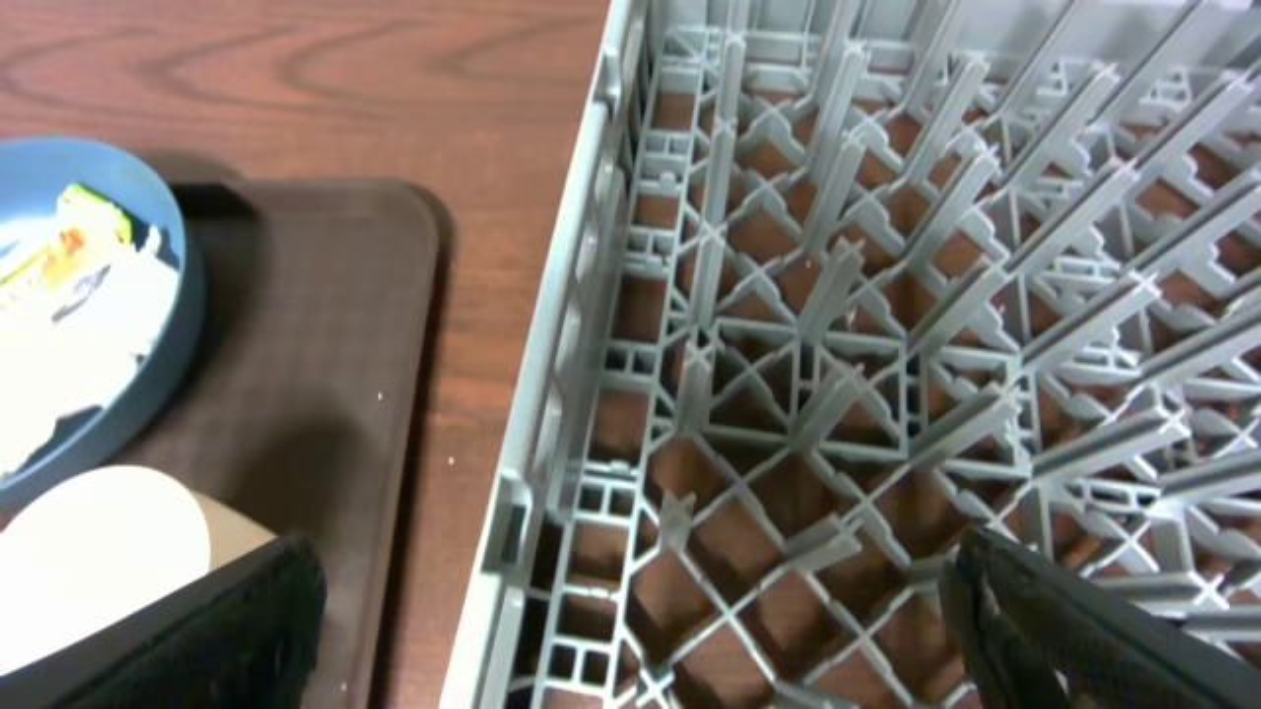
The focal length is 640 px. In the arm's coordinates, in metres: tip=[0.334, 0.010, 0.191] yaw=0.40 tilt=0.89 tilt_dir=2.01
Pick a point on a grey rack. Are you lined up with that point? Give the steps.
Grey rack: at (895, 325)
Where the gripper would land if lowered vertically: (647, 637)
Offset right in the picture ≈ 0.122 m
Offset up in the picture ≈ 0.139 m
Picture right, in the arm's axes = (cos(yaw), sin(yaw)) = (cos(0.40), sin(0.40)) = (0.921, 0.389)
Picture up, in the arm's axes = (-sin(yaw), cos(yaw)) = (-0.389, 0.921)
Move = offset right × picture right + offset up × picture up = 0.122 × (0.921, 0.389) + 0.139 × (-0.389, 0.921) = (0.058, 0.175) m
Target = tip + move = (0.334, 0.010) + (0.058, 0.175) = (0.392, 0.185) m
Length of the move = √(0.058² + 0.175²) = 0.184 m
Lined up (within 0.02 m)? 0.184 ≥ 0.02, so no
